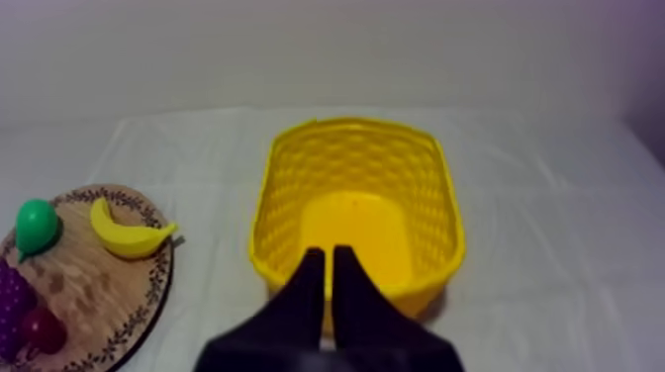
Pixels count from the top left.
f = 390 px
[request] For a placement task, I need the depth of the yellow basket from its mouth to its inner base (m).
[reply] 0.104 meters
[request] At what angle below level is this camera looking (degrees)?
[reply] 45 degrees
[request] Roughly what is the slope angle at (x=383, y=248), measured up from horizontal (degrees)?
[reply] 1 degree
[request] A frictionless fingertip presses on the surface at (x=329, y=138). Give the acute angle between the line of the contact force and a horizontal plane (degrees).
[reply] 0 degrees
